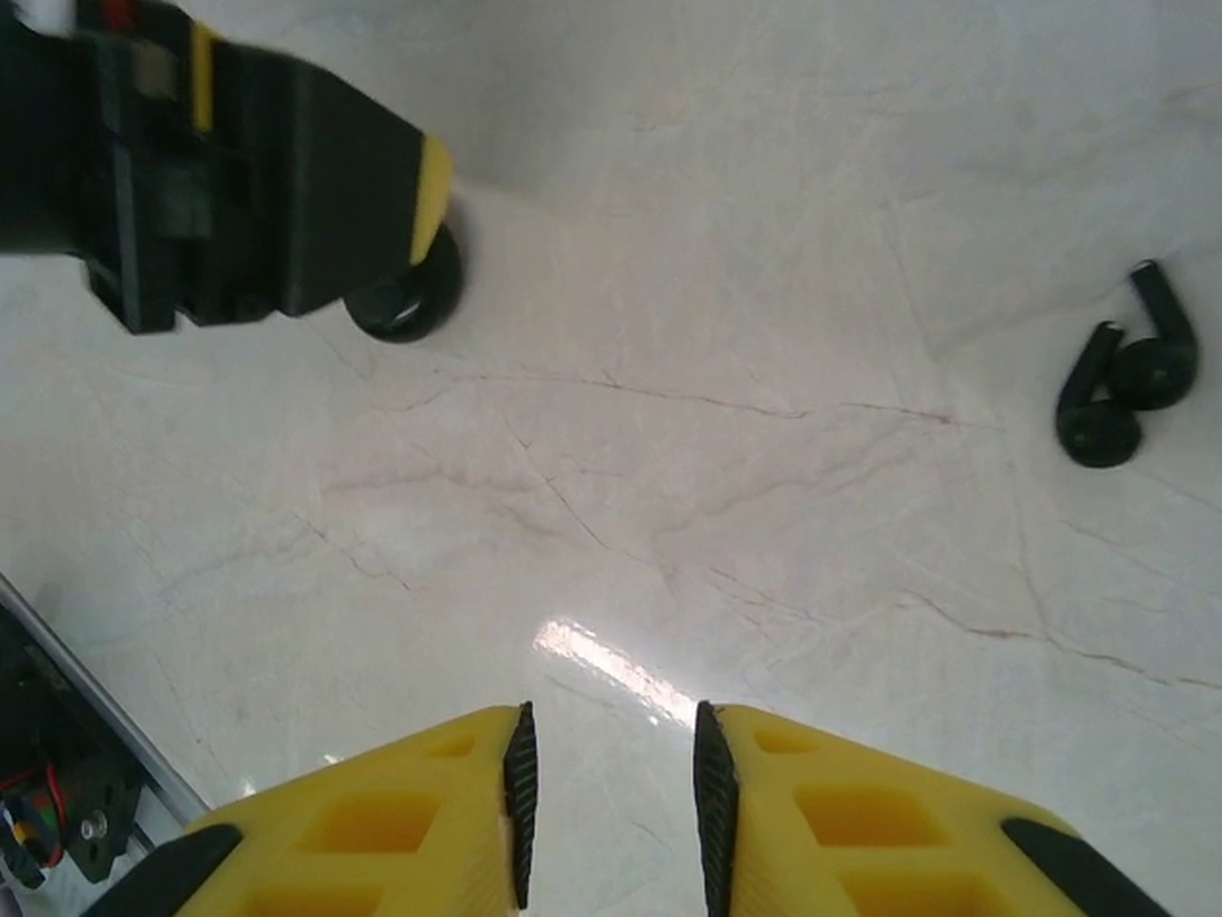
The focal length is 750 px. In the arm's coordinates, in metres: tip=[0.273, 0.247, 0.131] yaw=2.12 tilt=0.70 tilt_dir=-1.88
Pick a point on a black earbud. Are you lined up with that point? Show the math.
Black earbud: at (1096, 430)
Where the gripper would land if lowered straight down: (838, 609)
Offset right in the image ≈ 0.060 m
Offset up in the image ≈ 0.044 m
Image right, in the arm's axes = (cos(yaw), sin(yaw)) = (cos(2.12), sin(2.12)) = (-0.522, 0.853)
Image up, in the arm's axes = (-sin(yaw), cos(yaw)) = (-0.853, -0.522)
Move = offset right · image right + offset up · image up = 0.060 · (-0.522, 0.853) + 0.044 · (-0.853, -0.522) = (-0.069, 0.028) m
Goal = tip + move = (0.273, 0.247) + (-0.069, 0.028) = (0.204, 0.275) m
Distance to move = √((-0.069)² + 0.028²) = 0.074 m
Lined up (within 0.02 m)? 0.074 ≥ 0.02, so no
